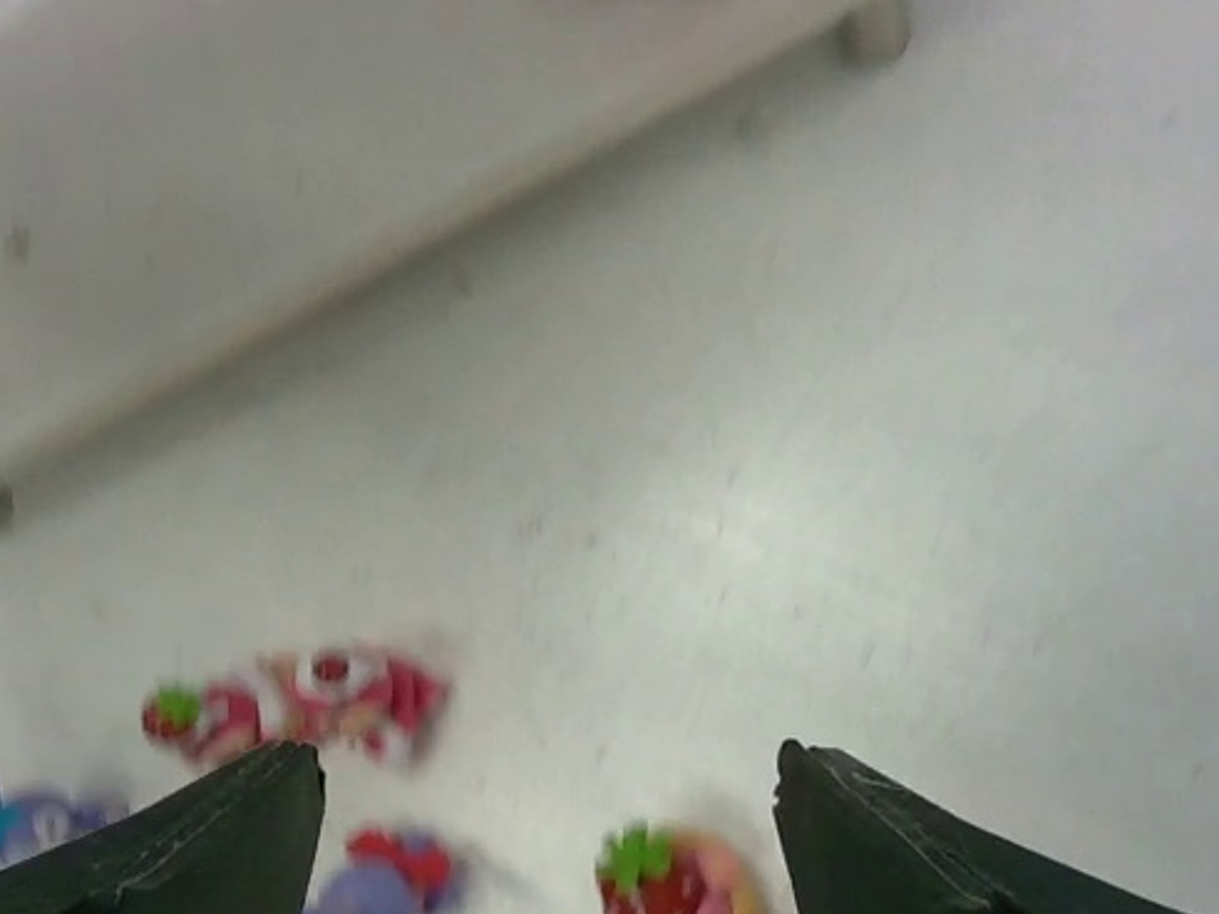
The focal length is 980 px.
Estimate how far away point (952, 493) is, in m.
0.33
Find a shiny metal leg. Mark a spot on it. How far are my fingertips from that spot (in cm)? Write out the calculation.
Where the fingertips would meet: pixel (531, 711), depth: about 14.9 cm
Shiny metal leg: pixel (872, 33), depth: about 34.2 cm
Ahead = object depth - fingertip depth = 34.2 - 14.9 = 19.3 cm
Right of the fingertips: about 11.7 cm
Down from the fingertips: about -21.5 cm
Straight-line distance = sqrt(ahead^2 + right^2 + down^2) = sqrt(19.3^2 + 11.7^2 + (-21.5)^2) = 31.2 cm
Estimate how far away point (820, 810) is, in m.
0.11
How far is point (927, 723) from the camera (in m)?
0.33
